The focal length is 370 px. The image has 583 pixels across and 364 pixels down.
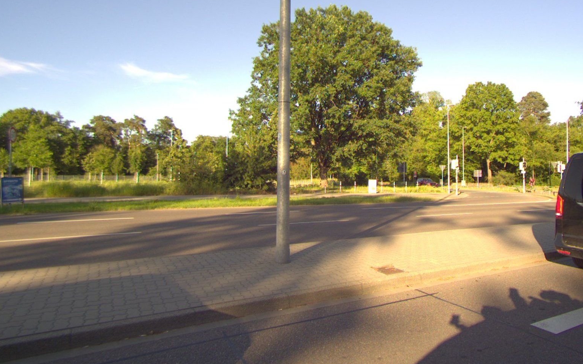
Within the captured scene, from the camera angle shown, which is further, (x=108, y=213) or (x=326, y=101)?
(x=326, y=101)

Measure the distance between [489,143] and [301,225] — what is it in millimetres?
73411

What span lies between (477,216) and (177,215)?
9.84m

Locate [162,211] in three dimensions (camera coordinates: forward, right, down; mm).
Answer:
(13616, -4508, 996)

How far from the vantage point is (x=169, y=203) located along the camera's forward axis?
53.5ft

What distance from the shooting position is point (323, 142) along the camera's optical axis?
45.7 metres

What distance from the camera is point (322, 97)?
38570 mm

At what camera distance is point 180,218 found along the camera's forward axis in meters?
11.3

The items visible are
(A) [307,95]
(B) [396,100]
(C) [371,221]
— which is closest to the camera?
(C) [371,221]

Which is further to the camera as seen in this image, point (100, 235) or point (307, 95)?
point (307, 95)

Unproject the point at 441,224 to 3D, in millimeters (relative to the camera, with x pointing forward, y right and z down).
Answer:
(9951, 4106, 1138)

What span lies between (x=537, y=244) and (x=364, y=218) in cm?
510

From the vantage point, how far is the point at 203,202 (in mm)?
16919

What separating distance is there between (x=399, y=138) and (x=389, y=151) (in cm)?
307

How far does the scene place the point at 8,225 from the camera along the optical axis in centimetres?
992

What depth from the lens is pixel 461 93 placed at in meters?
76.7

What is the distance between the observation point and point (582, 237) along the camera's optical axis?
4947mm

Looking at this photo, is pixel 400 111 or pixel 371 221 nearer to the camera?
pixel 371 221

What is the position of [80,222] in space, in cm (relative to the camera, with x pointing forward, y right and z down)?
(1062, -566, 103)

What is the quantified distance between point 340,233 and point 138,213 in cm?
765

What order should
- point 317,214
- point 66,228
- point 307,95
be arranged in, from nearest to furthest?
point 66,228
point 317,214
point 307,95

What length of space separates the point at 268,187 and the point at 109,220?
676 inches

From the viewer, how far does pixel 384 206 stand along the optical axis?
1545 cm
